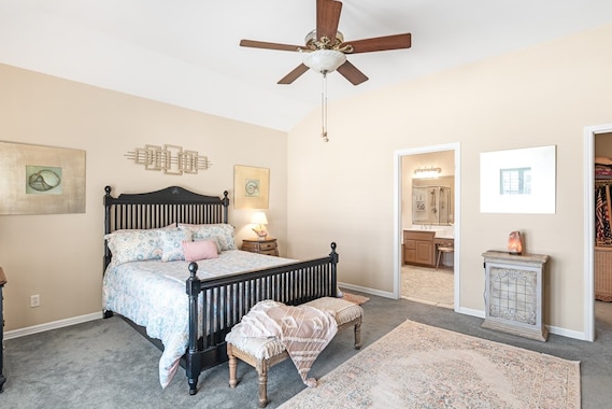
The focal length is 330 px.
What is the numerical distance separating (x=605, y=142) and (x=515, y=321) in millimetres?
3686

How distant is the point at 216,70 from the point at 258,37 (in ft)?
3.72

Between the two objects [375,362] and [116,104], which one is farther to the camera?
[116,104]

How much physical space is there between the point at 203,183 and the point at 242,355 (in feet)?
10.2

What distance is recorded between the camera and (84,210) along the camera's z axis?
3.83 m

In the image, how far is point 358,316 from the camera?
9.95 feet

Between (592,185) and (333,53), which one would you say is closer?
(333,53)

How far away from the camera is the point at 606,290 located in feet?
14.6

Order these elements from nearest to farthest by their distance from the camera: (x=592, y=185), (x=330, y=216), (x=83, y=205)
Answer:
(x=592, y=185) → (x=83, y=205) → (x=330, y=216)

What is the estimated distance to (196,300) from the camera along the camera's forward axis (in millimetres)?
2406

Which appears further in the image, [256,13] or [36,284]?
[36,284]

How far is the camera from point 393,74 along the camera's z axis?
171 inches

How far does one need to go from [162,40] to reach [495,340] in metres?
4.59

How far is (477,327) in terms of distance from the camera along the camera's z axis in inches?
142

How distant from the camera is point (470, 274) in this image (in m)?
4.02

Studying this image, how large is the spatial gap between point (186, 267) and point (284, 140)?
3423 mm

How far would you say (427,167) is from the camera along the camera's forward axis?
726 centimetres

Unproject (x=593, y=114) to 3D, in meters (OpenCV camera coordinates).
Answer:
(2.86, -0.90, 3.19)

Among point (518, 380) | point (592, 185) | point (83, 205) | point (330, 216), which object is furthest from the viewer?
point (330, 216)

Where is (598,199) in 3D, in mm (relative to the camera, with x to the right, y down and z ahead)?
(4288, -74, 4710)

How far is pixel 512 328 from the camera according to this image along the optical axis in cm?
342

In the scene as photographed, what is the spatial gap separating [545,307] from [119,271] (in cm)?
459

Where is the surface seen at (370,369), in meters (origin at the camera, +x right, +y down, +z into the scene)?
(0.53, 1.34, 2.69)
